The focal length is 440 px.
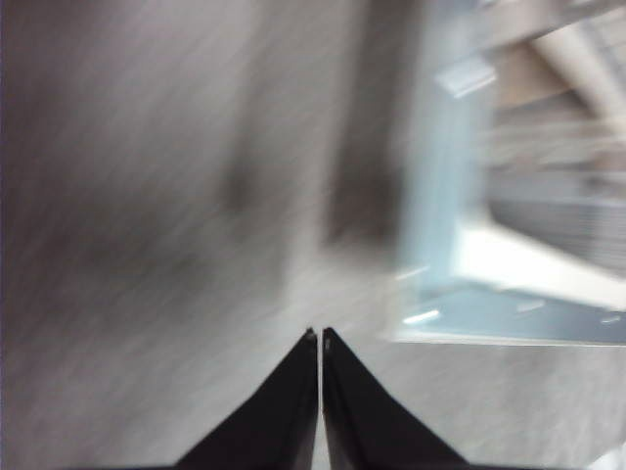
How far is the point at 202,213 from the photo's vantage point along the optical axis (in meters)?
0.131

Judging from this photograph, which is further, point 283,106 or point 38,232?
point 283,106

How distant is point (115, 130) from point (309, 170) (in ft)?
0.214

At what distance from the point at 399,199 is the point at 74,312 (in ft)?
0.428

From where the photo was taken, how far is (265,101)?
0.471ft

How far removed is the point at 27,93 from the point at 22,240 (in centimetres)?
3.3

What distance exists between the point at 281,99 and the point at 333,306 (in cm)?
7.8

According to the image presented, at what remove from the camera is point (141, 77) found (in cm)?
11.8

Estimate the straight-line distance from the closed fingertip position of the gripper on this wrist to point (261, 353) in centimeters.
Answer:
3.4

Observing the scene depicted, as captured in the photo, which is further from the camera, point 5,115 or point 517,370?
point 517,370

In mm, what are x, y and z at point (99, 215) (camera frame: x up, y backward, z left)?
(5, -112, 56)

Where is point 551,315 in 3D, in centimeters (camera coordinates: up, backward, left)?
(-3.7, -20.4, -10.6)

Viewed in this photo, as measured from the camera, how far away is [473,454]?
10.13 inches

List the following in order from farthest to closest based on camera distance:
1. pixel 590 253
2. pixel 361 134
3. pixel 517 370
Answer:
1. pixel 590 253
2. pixel 517 370
3. pixel 361 134

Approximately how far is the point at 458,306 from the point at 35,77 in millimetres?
136

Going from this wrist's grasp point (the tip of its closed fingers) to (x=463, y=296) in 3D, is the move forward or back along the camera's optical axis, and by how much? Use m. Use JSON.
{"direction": "forward", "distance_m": 0.030}

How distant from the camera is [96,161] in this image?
4.38 inches

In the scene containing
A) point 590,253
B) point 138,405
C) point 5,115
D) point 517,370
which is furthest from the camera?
point 590,253

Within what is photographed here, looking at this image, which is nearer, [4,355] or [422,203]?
[4,355]

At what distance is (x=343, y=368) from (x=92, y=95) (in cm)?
8.9

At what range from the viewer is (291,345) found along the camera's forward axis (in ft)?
0.516

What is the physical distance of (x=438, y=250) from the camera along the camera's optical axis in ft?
0.461

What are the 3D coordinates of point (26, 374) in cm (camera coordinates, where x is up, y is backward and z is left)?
(-3.2, -10.4, 6.8)

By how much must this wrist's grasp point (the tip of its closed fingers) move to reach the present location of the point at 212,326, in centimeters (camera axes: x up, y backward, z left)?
(0.2, -1.2, 3.4)

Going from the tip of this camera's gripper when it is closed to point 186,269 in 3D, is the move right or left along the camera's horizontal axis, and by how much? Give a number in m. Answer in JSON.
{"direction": "left", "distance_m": 0.040}

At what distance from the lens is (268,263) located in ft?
0.485

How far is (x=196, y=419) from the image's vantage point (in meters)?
0.134
